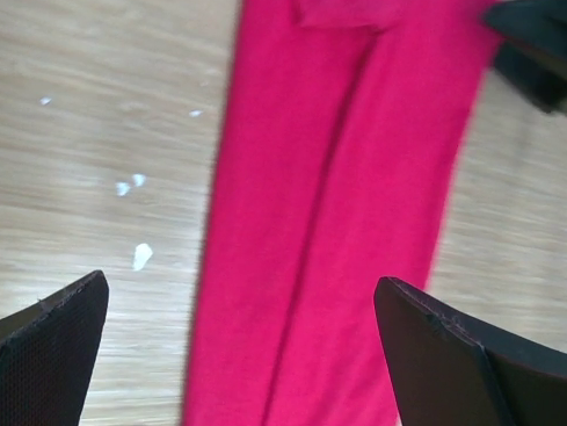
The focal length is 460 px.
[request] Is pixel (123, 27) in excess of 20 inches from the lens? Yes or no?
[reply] No
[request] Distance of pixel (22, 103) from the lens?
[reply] It's 22.1 centimeters away.
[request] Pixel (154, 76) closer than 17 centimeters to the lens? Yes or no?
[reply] No
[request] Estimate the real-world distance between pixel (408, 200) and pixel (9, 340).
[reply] About 31.4 centimeters apart.
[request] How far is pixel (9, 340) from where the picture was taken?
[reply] Approximately 8.5 centimeters.
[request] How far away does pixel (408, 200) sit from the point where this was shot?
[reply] Its depth is about 35.9 centimeters.
